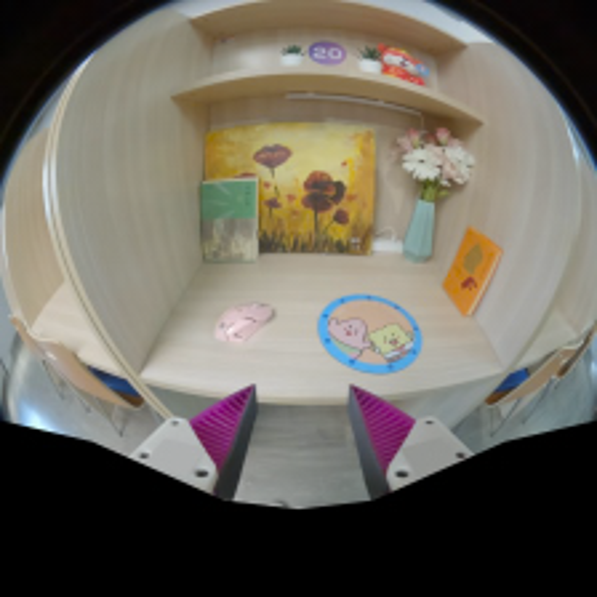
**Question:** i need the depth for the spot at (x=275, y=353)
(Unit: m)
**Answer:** Roughly 0.408 metres.

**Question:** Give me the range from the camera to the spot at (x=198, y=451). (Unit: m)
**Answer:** Roughly 0.072 metres.

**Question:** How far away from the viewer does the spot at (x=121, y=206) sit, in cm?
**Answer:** Roughly 27.9 centimetres.

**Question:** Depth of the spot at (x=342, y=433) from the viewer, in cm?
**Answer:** Roughly 99.7 centimetres.

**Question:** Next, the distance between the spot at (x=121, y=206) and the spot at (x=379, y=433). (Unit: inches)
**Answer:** Roughly 17.4 inches.

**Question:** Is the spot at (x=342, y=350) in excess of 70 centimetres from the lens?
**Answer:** No.

